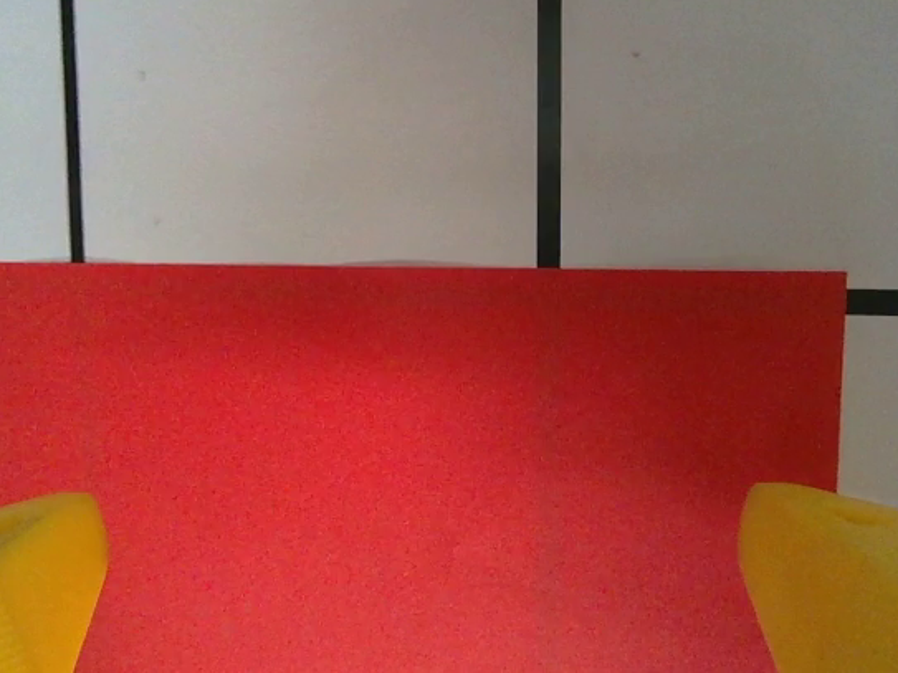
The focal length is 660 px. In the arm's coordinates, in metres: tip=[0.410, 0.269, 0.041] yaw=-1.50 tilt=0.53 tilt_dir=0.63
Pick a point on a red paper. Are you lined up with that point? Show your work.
Red paper: pixel (349, 467)
Where the gripper would land: (461, 467)
Gap right in the picture ≈ -0.021 m
Gap up in the picture ≈ -0.002 m
Picture right, in the arm's axes = (cos(yaw), sin(yaw)) = (cos(-1.50), sin(-1.50)) = (0.071, -0.997)
Picture up, in the arm's axes = (-sin(yaw), cos(yaw)) = (0.997, 0.071)
Move = gap right · picture right + gap up · picture up = -0.021 · (0.071, -0.997) + (-0.002) · (0.997, 0.071) = (-0.003, 0.021) m
Target = tip + move = (0.410, 0.269) + (-0.003, 0.021) = (0.407, 0.290) m
Length of the move = √((-0.003)² + 0.021²) = 0.021 m
Lined up (within 0.02 m)? 0.021 ≥ 0.02, so no
